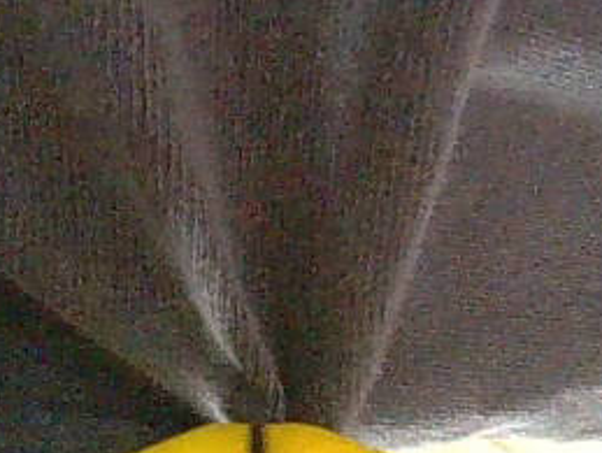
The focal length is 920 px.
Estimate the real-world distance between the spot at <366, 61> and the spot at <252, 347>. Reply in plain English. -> They're about 34 mm apart.
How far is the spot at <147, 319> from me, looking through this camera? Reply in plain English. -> It's roughly 98 mm from the lens.
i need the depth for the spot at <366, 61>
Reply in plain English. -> It's roughly 100 mm from the lens.
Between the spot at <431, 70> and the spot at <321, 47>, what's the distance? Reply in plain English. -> Approximately 12 mm.
